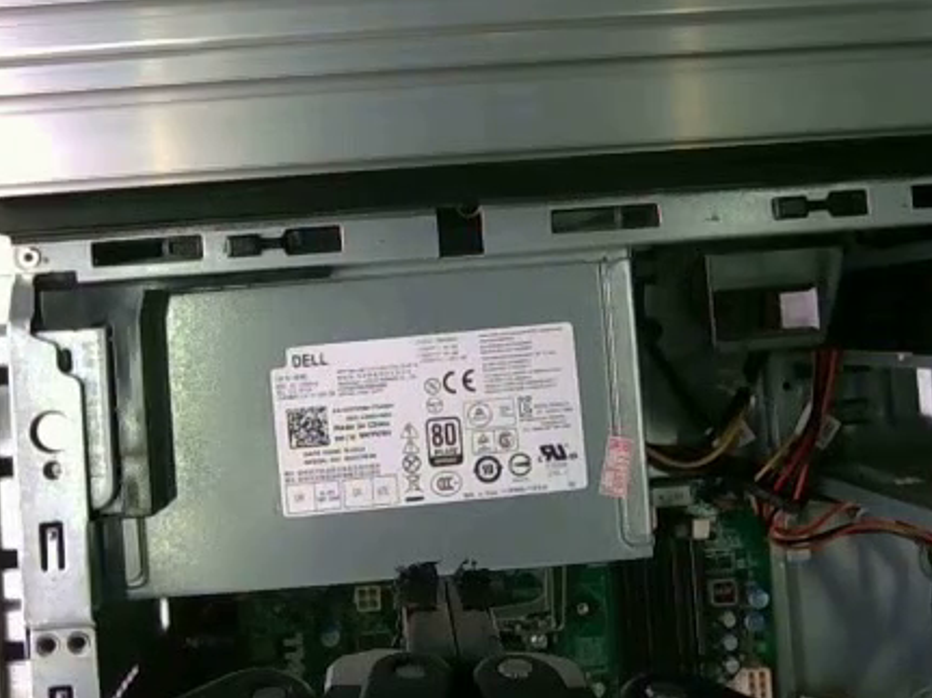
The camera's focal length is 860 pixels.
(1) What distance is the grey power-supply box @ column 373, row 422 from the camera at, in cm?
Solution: 21.5 centimeters
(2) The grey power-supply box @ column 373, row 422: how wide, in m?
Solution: 0.075 meters
